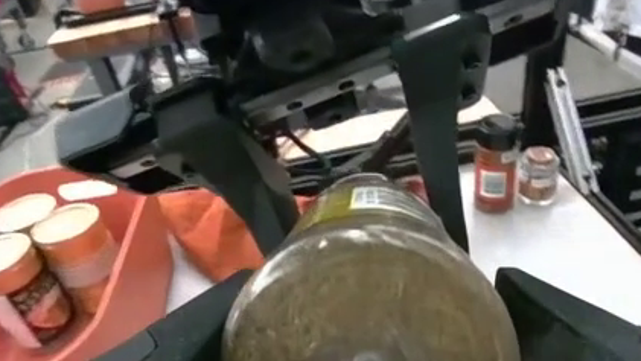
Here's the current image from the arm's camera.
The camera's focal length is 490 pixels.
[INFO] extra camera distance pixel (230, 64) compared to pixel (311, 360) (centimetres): 10
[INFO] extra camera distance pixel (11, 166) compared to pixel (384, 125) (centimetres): 202
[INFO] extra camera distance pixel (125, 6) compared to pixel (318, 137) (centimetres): 98
